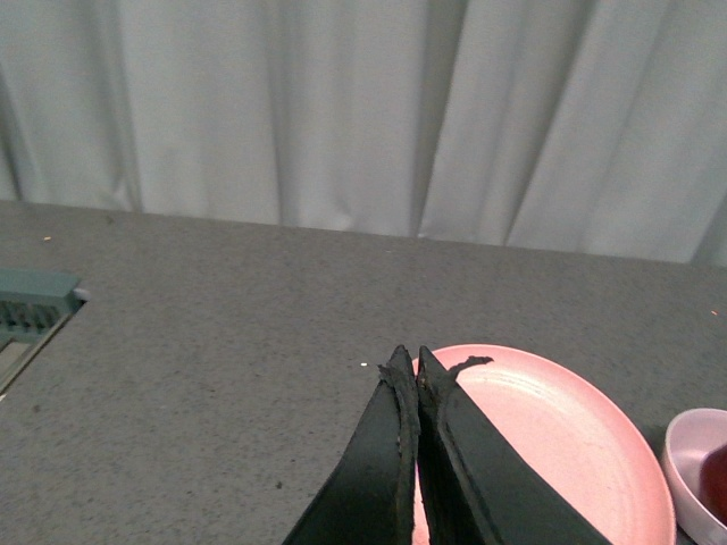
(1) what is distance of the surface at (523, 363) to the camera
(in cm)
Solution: 42.9 cm
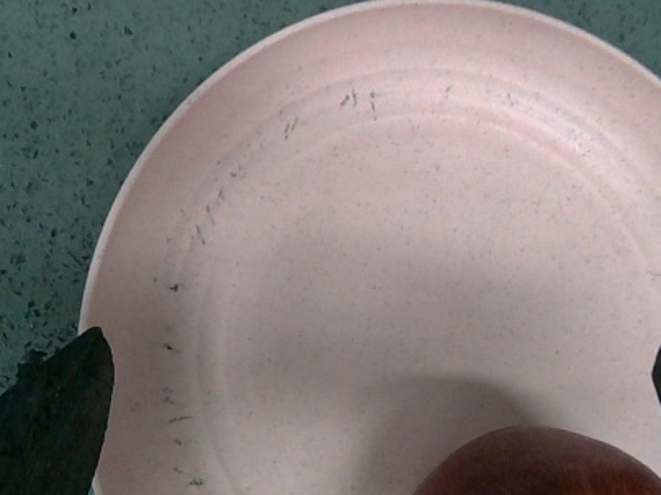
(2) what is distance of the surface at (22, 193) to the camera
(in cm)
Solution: 20.3 cm
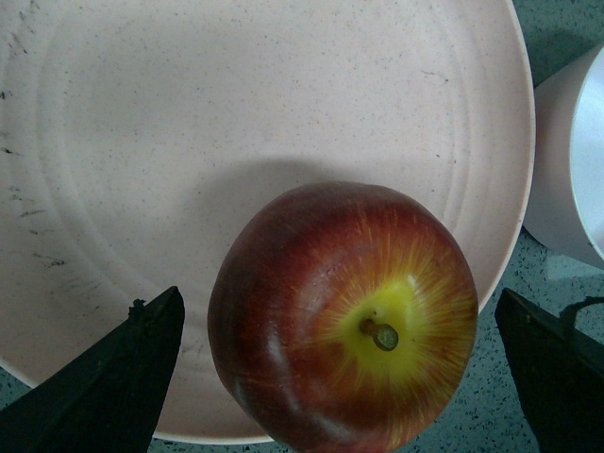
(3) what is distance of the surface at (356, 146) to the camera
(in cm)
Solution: 16.5 cm
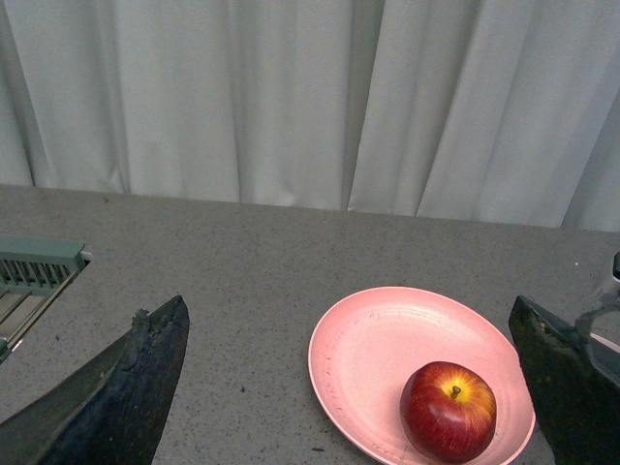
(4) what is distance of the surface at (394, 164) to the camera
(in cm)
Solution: 65.0 cm
